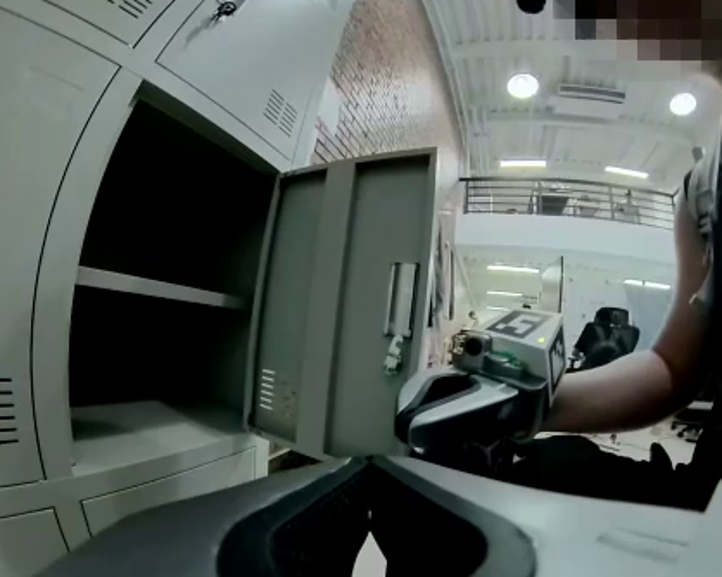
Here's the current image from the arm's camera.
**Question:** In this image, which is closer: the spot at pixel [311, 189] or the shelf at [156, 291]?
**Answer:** The shelf at [156, 291]

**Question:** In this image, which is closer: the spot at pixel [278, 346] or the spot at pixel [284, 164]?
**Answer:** The spot at pixel [278, 346]

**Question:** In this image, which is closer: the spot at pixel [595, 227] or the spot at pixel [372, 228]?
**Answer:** The spot at pixel [372, 228]

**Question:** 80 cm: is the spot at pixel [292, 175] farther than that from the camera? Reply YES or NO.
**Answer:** NO

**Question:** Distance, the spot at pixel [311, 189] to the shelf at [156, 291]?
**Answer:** ~26.2 cm

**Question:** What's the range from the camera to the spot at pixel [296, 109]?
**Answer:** ~45.2 cm

